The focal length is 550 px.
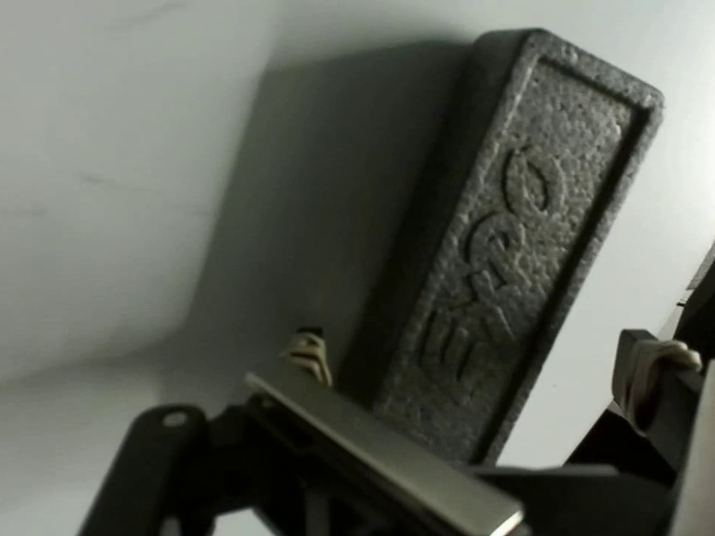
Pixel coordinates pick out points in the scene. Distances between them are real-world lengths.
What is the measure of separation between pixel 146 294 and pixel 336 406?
0.244 feet

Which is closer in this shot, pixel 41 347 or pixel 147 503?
pixel 147 503

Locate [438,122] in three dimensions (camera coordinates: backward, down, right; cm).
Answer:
(-15.8, -4.2, 2.3)

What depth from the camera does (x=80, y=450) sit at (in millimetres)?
163

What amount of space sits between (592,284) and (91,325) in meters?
0.162

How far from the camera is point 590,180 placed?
14.4 cm

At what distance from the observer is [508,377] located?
6.18 inches

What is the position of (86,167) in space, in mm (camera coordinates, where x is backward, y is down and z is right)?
(-137, -25, -67)

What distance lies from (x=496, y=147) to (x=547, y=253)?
0.112ft

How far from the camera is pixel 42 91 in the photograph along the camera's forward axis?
0.423 feet

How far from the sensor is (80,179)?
5.41 inches

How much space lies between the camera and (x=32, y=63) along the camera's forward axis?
0.127 meters

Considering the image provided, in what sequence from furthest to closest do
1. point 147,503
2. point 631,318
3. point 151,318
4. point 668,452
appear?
point 631,318 → point 151,318 → point 668,452 → point 147,503

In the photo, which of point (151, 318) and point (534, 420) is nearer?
point (151, 318)

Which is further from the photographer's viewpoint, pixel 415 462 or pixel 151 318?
pixel 151 318

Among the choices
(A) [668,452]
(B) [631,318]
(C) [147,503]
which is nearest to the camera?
(C) [147,503]

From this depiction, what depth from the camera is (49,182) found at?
13.6 centimetres

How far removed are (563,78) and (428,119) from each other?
0.039m

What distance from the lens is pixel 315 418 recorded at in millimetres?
102

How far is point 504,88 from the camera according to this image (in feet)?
0.423

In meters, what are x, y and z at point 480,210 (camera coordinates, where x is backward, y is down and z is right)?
(-0.137, -0.014, 0.031)

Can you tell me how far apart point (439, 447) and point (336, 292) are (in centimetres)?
5.5
